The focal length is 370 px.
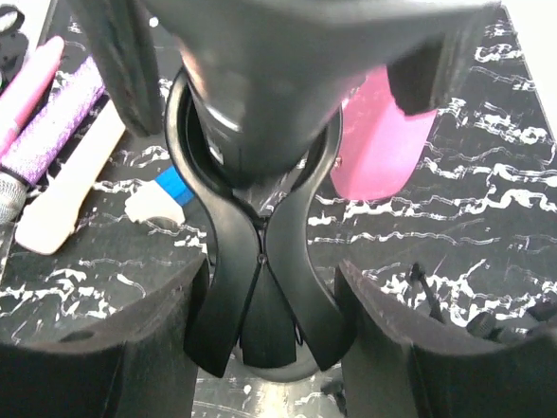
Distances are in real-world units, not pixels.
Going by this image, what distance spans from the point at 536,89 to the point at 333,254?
44.2cm

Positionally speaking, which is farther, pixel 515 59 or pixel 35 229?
pixel 515 59

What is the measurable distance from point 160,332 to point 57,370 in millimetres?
41

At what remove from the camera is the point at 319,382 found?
0.372m

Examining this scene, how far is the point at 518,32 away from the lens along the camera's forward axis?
2.067ft

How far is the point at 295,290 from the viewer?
0.110 meters

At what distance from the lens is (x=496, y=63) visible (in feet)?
1.957

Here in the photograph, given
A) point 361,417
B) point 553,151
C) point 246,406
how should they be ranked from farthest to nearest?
point 553,151, point 246,406, point 361,417

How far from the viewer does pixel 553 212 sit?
0.492 m

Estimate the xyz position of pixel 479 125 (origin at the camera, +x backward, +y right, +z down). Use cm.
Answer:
(-53.8, 29.1, -12.0)

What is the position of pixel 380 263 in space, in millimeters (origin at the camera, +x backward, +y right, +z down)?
(-433, 119, 64)

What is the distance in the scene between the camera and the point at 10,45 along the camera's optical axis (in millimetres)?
493

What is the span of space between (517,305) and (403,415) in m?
0.450

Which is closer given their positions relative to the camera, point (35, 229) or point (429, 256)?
point (35, 229)

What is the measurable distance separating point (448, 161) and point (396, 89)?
1.581 ft

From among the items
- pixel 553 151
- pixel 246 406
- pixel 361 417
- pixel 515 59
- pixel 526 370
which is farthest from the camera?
pixel 515 59

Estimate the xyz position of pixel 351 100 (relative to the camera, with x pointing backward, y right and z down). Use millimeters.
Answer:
(-402, 79, -116)

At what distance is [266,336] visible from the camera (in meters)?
0.116

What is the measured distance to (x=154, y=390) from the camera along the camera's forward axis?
81 mm

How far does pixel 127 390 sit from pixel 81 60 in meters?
0.552

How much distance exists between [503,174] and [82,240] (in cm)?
53.9

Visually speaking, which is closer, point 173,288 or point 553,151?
point 173,288

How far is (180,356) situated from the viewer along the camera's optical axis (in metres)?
0.103
